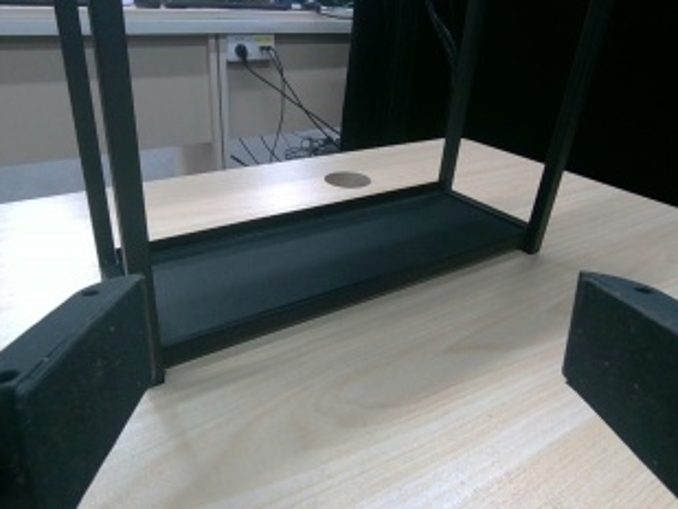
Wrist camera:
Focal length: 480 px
Is the spot at pixel x=23, y=104 further back in the scene than the spot at pixel x=433, y=468?
Yes.

The spot at pixel x=132, y=301 vs the spot at pixel x=260, y=483, which is nearer the lens? Use a full sentence.
Of the spot at pixel x=132, y=301 and the spot at pixel x=260, y=483, the camera is closer to the spot at pixel x=132, y=301.

From the camera, how far is the spot at pixel x=347, y=244 (metres)? No need to be exact. Use a full sentence.
From where the picture was taken, the spot at pixel x=347, y=244 is about 0.40 meters away.

What's the camera's distance to the spot at pixel x=194, y=60 (metres)? No need to be exact. Use a full sentence.
The camera sees the spot at pixel x=194, y=60 at a depth of 1.48 meters.

how far away is the spot at pixel x=306, y=391 from the camera in this shot
(Unit: metres) No need to be exact. Use a full sentence.
The camera sees the spot at pixel x=306, y=391 at a depth of 0.26 meters.

Next, the distance between the spot at pixel x=132, y=301 and the spot at pixel x=194, y=60. (Unit: metres) No need to be exact. Use a full sentence.
The direct distance between the spot at pixel x=132, y=301 and the spot at pixel x=194, y=60 works out to 1.58 meters.

